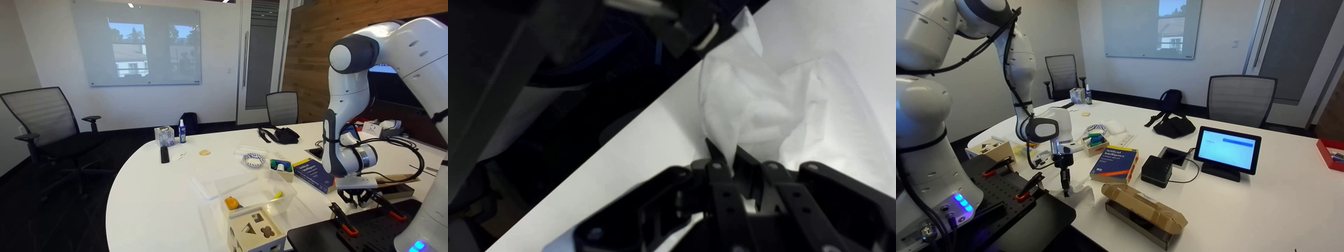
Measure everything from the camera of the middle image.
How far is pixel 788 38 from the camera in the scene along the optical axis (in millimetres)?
179

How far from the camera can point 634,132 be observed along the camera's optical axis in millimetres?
249

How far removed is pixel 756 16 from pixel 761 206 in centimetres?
13.7

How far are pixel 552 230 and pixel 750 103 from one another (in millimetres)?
309

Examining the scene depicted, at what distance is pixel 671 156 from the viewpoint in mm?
238

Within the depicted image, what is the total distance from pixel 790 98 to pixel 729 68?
4.7 cm

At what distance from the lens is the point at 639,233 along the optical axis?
0.09 meters

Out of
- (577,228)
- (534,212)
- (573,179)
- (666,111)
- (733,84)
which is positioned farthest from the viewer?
(534,212)

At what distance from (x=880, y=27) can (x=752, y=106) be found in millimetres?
93

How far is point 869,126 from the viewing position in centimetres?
17.2

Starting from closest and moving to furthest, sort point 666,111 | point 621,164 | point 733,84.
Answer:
point 733,84
point 666,111
point 621,164

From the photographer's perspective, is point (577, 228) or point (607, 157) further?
point (607, 157)

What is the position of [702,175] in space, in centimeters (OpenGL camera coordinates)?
(1.4, -2.4, -12.7)

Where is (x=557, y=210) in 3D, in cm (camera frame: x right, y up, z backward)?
(-14.4, -10.3, -32.0)

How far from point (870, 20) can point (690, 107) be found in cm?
13.3

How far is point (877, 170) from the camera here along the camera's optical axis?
0.18m

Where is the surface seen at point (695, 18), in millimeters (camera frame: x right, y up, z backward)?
(9, 43, -102)

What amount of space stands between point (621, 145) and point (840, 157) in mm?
186

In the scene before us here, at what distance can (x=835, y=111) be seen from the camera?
17.5cm

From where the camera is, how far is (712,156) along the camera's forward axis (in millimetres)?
145

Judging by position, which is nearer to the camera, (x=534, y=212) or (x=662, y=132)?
(x=662, y=132)

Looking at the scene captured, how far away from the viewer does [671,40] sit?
10.8 cm

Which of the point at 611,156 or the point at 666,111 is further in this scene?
the point at 611,156
